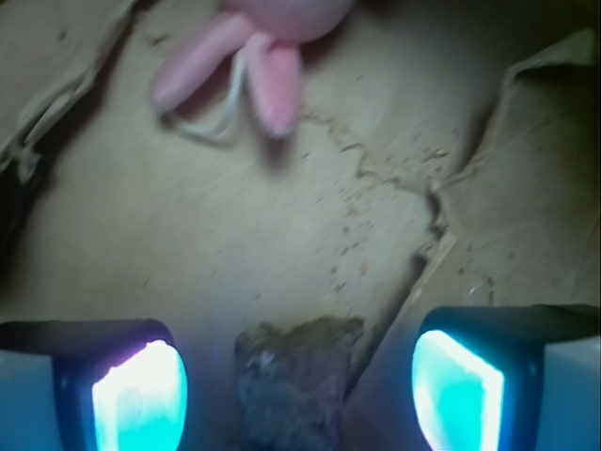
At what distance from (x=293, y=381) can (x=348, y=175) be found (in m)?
0.057

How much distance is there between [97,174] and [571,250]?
0.472ft

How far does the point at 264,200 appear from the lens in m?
0.088

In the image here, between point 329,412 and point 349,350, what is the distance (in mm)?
15

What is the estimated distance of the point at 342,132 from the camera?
90mm

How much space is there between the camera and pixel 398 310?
0.089 meters

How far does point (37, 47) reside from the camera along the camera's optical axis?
80 millimetres

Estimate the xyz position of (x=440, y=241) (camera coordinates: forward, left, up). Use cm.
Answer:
(8.8, -4.5, -0.3)

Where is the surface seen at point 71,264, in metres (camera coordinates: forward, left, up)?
(0.082, 0.059, -0.010)

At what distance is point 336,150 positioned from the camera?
0.090 meters

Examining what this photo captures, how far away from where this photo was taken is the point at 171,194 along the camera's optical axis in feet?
0.279

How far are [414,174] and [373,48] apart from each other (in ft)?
0.133

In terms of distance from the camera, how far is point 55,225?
82mm

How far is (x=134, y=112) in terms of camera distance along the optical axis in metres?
0.084

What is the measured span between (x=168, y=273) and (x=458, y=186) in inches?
3.33

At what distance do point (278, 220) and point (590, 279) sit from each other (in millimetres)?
100

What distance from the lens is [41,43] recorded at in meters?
0.080

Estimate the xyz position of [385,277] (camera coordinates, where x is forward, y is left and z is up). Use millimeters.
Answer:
(90, -29, -14)
